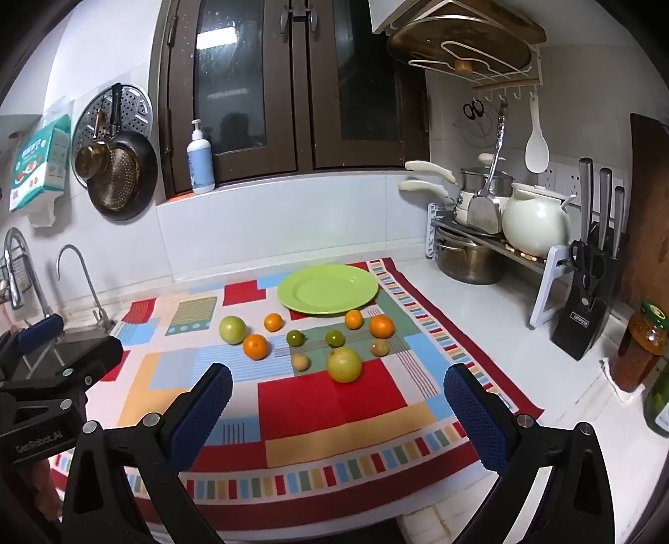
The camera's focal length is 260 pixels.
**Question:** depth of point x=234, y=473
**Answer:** 21.4 cm.

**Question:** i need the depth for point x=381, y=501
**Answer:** 18.7 cm.

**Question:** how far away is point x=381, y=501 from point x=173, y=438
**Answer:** 22.9 cm.

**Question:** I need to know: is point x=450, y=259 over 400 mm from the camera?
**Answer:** Yes.

